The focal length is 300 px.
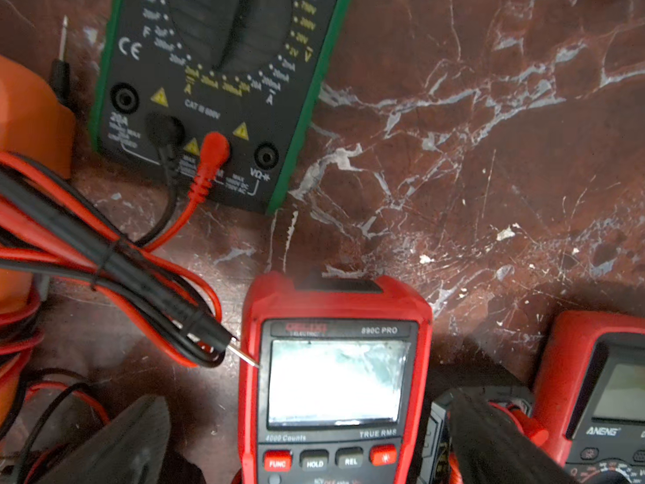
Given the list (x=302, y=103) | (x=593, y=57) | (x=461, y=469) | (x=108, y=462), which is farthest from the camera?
(x=593, y=57)

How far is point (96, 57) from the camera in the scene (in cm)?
12.2

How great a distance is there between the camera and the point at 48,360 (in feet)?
0.479

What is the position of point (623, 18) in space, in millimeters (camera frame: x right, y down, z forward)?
(158, -110, 164)

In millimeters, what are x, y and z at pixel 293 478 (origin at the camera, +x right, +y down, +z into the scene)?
(-13, 95, 126)

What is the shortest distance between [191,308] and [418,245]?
12.3 cm

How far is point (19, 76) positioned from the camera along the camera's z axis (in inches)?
3.59

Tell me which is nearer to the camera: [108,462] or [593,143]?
[108,462]

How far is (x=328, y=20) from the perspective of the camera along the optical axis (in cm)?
11.4

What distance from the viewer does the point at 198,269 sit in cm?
15.0

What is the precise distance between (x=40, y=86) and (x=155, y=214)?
0.059 metres

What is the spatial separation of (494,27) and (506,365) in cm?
18.6

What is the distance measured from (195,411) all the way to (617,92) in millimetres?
291

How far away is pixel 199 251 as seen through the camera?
14.8 cm

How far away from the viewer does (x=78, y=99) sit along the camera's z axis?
4.85 inches

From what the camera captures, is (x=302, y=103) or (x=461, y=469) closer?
(x=461, y=469)

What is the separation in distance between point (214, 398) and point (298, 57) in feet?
0.554

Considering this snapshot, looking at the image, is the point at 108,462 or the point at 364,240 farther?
the point at 364,240

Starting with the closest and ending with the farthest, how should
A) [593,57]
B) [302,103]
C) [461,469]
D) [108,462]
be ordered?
[108,462]
[461,469]
[302,103]
[593,57]

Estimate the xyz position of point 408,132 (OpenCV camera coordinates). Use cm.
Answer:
(4.4, -5.3, 15.6)

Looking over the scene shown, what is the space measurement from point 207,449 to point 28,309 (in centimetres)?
12.0

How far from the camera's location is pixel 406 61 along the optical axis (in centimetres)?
14.8

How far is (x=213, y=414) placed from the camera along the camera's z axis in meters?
0.170
